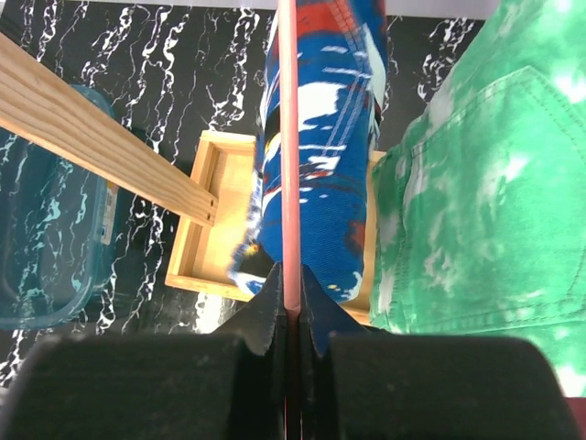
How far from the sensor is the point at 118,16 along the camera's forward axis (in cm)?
67.2

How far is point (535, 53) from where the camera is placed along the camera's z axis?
18.5 centimetres

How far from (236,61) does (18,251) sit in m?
0.494

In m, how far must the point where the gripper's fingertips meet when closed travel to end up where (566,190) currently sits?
0.137

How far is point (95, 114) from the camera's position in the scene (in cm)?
28.6

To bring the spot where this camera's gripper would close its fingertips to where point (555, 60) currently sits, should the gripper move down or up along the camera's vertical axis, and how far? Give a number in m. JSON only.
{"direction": "up", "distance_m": 0.102}

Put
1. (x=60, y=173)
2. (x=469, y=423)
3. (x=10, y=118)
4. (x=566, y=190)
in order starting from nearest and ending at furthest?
(x=469, y=423), (x=566, y=190), (x=10, y=118), (x=60, y=173)

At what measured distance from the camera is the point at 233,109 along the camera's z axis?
603 mm

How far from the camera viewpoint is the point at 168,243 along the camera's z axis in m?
0.573

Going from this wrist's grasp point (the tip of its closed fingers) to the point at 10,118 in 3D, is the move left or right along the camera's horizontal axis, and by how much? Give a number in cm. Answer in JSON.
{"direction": "left", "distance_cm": 17.6}

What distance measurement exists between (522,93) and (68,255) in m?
0.654

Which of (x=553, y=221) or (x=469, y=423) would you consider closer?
(x=469, y=423)

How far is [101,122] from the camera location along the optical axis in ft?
0.963

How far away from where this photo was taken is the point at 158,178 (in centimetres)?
39.1

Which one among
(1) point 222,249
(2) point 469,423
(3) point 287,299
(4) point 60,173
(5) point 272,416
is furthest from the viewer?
(4) point 60,173

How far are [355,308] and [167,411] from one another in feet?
1.553

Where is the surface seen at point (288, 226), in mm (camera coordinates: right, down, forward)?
(-2, 1, 110)

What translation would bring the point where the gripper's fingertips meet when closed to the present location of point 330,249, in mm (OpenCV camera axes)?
(19, -6, 36)

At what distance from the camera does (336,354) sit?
33 mm

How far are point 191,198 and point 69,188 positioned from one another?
29.1cm

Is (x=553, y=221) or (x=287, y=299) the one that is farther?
(x=553, y=221)

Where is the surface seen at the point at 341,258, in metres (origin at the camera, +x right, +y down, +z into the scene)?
(0.023, 0.018, 0.186)

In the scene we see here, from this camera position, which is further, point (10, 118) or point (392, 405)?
point (10, 118)

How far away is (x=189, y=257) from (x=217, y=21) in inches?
16.82

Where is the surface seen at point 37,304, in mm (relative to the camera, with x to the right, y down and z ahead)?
(-425, 133, 582)

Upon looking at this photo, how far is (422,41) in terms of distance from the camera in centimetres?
58.2

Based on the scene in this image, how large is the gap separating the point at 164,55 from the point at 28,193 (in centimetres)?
34.2
